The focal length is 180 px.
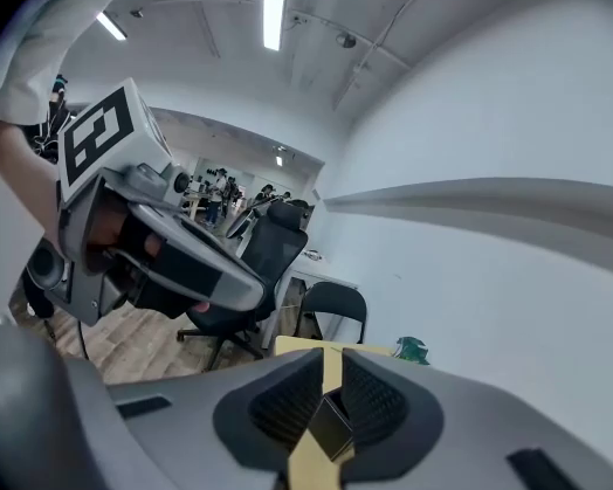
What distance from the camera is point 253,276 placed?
0.436 feet

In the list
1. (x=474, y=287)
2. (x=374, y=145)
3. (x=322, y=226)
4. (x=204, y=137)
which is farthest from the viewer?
(x=204, y=137)

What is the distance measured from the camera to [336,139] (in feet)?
10.055

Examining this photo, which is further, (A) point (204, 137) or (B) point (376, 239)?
(A) point (204, 137)

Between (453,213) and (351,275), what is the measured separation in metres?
0.990

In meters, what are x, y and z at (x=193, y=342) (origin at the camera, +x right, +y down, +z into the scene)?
(-0.899, 0.718, 1.163)

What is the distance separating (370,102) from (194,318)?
3459 mm

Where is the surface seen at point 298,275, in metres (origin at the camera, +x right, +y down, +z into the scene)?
(-0.057, 0.220, 1.276)

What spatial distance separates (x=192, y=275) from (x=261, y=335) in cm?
159.4

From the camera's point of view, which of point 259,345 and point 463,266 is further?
point 259,345

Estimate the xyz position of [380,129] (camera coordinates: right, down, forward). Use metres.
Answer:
(0.719, -1.215, 1.569)

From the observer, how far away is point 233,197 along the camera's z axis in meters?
4.668

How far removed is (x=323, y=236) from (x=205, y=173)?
401.3 centimetres

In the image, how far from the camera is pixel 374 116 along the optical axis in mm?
1923

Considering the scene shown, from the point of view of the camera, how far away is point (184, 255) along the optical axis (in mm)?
96

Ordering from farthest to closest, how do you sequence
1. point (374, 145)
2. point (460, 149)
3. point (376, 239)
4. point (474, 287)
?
point (374, 145) > point (376, 239) > point (460, 149) > point (474, 287)

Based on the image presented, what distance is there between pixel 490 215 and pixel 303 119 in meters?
3.334

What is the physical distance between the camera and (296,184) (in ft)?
15.350

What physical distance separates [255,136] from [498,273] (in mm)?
3667

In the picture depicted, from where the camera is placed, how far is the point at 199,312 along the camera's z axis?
90.3 centimetres

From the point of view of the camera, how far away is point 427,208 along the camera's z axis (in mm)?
875

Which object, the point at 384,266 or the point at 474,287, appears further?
the point at 384,266

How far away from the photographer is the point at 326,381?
398mm
